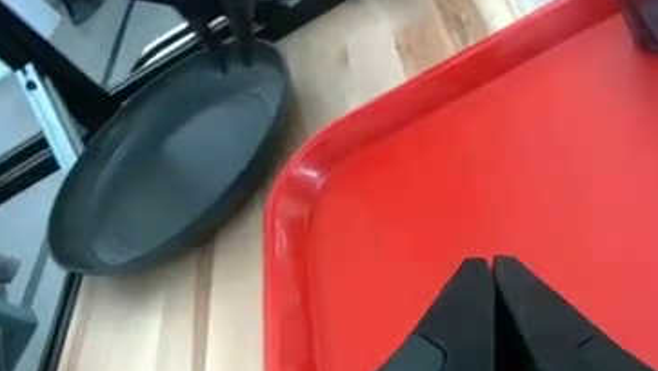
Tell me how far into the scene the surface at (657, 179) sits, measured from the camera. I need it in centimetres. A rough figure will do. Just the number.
27
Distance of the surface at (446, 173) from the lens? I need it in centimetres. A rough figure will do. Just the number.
36
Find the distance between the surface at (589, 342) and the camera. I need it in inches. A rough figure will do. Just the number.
3
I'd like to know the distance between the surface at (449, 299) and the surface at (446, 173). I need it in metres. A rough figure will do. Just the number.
0.28
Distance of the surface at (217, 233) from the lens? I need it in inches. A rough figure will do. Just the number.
18
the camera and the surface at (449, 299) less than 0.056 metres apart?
No
